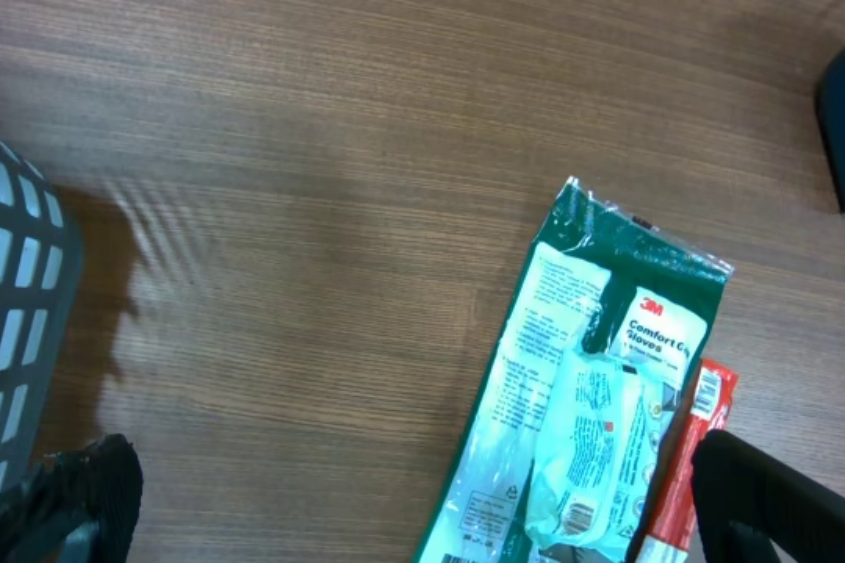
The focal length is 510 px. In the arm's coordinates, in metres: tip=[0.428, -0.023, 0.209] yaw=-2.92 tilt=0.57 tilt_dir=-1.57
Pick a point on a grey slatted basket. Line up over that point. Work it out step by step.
Grey slatted basket: pixel (5, 241)
Where the gripper would land: (373, 373)
Error right in the image ≈ -0.155 m
Error up in the image ≈ 0.059 m
Image right, in the arm's axes = (cos(yaw), sin(yaw)) = (cos(-2.92), sin(-2.92)) = (-0.976, -0.220)
Image up, in the arm's axes = (-sin(yaw), cos(yaw)) = (0.220, -0.976)
Move = error right * image right + error up * image up = -0.155 * (-0.976, -0.220) + 0.059 * (0.220, -0.976) = (0.164, -0.023) m
New position = tip + move = (0.428, -0.023) + (0.164, -0.023) = (0.592, -0.046) m
Distance to move = sqrt(0.164^2 + (-0.023)^2) = 0.166 m
Lined up to begin with (within 0.02 m)? 0.166 >= 0.02, so no
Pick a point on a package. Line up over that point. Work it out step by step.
Package: pixel (617, 282)
Where the gripper would land: (373, 373)
Error right in the image ≈ 0.154 m
Error up in the image ≈ 0.059 m
Image right, in the arm's axes = (cos(yaw), sin(yaw)) = (cos(-2.92), sin(-2.92)) = (-0.976, -0.220)
Image up, in the arm's axes = (-sin(yaw), cos(yaw)) = (0.220, -0.976)
Move = error right * image right + error up * image up = 0.154 * (-0.976, -0.220) + 0.059 * (0.220, -0.976) = (-0.137, -0.091) m
New position = tip + move = (0.428, -0.023) + (-0.137, -0.091) = (0.291, -0.114) m
Distance to move = sqrt((-0.137)^2 + (-0.091)^2) = 0.164 m
Lined up to begin with (within 0.02 m)? 0.164 >= 0.02, so no
